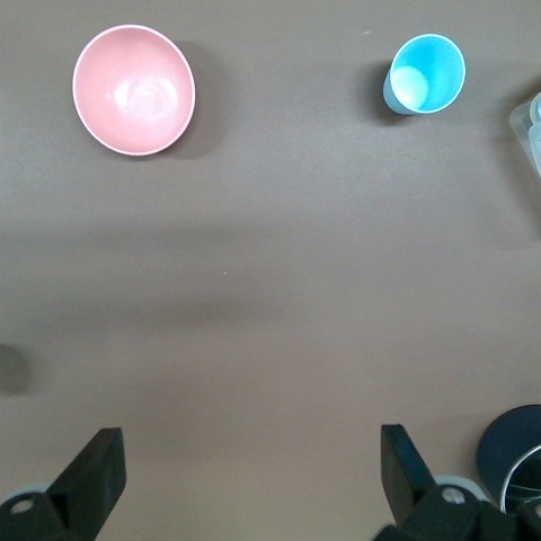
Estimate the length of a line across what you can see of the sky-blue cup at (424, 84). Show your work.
True size ≈ 8.1 cm
Edge pixels: (424, 35), (424, 113)
Size in the image = 113 − 35 = 78 px
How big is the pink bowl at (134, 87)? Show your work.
True size ≈ 13.5 cm
Edge pixels: (134, 25), (134, 154)
Size in the image = 154 − 25 = 129 px
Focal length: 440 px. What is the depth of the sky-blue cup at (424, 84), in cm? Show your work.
Depth = focal length × true size ÷ size in the image = 440 × 8.1 ÷ 78 = 45.7 cm
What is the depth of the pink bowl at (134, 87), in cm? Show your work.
Depth = focal length × true size ÷ size in the image = 440 × 13.5 ÷ 129 = 46.0 cm
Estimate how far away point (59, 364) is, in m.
0.60
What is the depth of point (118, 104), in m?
0.51
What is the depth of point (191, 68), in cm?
51.5
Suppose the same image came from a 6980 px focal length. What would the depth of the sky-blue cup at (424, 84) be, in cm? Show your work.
Depth = focal length × true size ÷ size in the image = 6980 × 8.1 ÷ 78 = 724.8 cm
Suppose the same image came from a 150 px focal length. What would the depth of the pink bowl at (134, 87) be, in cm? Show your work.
Depth = focal length × true size ÷ size in the image = 150 × 13.5 ÷ 129 = 15.7 cm
